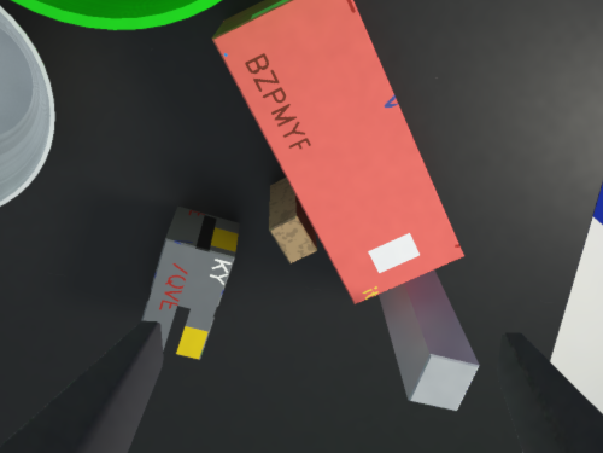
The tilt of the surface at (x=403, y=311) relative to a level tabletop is 90°.
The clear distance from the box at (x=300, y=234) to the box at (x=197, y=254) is 28 mm.
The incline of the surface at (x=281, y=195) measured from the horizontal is 90°.
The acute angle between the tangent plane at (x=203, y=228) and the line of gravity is 0°.
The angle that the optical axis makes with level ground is 64°.
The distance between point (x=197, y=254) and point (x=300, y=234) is 60 mm.
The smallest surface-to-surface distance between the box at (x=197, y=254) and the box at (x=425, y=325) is 96 mm.
